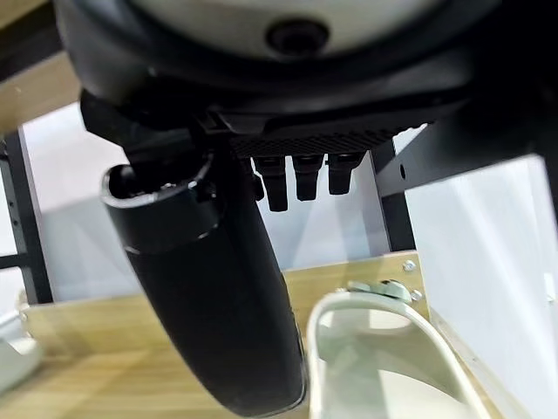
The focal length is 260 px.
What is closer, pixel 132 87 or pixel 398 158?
pixel 132 87

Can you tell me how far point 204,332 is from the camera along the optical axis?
6.6cm

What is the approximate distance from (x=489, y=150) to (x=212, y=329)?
8.0 centimetres

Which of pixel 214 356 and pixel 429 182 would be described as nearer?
pixel 214 356

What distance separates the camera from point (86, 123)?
0.060 metres

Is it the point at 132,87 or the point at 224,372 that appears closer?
the point at 132,87

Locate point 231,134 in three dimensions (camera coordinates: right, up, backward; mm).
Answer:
(-11, 19, -62)

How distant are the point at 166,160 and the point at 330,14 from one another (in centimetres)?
4.1

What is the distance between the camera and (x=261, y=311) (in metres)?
0.070

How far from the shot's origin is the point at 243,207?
0.204 feet

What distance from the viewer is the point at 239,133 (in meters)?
0.062

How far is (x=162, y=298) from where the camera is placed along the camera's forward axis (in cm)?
6.1

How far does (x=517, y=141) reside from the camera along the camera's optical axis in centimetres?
5.3

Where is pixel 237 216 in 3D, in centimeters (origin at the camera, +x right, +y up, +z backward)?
(-0.9, 0.0, -6.1)

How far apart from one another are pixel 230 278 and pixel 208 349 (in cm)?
2.2

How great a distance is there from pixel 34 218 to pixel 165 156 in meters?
0.721

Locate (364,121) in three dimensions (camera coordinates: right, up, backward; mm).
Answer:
(20, 22, -62)

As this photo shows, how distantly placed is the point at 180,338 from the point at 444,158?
0.308 ft

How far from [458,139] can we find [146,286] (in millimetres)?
90

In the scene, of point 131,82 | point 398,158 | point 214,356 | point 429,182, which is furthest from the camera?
point 398,158

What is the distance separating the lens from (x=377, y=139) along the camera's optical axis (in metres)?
0.073

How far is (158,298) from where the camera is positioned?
6.2 cm

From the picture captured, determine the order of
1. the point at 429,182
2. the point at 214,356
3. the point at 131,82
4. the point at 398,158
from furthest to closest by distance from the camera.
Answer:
1. the point at 398,158
2. the point at 429,182
3. the point at 214,356
4. the point at 131,82
